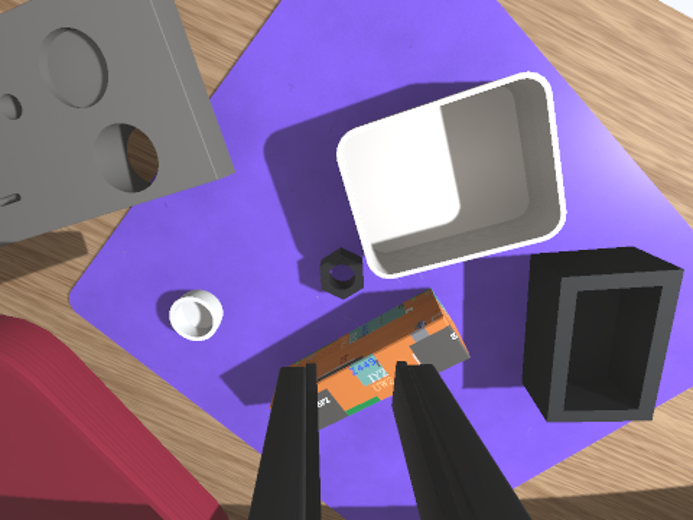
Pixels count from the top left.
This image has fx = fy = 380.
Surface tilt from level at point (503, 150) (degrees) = 0 deg
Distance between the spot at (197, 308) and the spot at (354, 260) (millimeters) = 114 millimetres
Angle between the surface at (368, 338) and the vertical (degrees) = 0 deg
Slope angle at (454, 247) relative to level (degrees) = 90 deg
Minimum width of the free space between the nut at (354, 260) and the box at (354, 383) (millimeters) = 27 millimetres
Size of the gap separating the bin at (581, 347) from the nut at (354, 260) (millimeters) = 99 millimetres
